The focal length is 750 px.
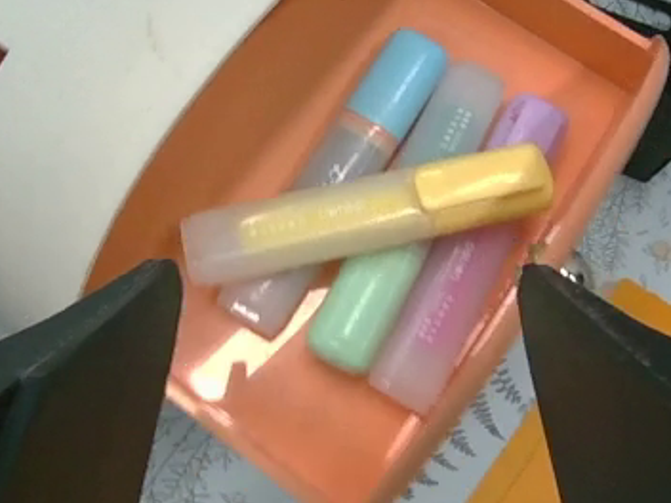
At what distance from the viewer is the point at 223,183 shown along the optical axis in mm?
259

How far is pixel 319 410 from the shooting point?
24.2 cm

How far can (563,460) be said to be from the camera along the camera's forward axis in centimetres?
12.4

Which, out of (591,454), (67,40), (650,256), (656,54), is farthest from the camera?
(650,256)

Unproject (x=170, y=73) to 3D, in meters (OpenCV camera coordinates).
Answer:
(-0.043, -0.046, 0.192)

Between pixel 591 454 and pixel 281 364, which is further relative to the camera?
pixel 281 364

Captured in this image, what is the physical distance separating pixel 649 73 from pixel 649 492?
0.515ft

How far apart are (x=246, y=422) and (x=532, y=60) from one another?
0.546 feet

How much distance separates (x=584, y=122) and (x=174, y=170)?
0.491ft

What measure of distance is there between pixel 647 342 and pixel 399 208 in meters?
0.134

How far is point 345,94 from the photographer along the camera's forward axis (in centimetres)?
27.1

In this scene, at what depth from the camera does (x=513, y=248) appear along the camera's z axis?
250 mm

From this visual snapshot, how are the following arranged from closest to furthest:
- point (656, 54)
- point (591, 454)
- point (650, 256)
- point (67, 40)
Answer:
point (591, 454) < point (67, 40) < point (656, 54) < point (650, 256)

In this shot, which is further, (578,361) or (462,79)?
(462,79)

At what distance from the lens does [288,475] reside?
0.219 m

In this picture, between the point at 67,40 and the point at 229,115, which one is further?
the point at 229,115

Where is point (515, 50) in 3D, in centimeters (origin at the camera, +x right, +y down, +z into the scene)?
(6.9, -7.7, 27.8)

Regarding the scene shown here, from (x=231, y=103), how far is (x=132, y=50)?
74 millimetres

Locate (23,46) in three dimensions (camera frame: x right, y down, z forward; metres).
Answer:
(-0.085, -0.056, 0.200)

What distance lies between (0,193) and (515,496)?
30.7 cm

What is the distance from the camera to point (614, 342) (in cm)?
10.0

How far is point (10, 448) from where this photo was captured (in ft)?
0.271

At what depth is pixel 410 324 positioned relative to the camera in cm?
23.9
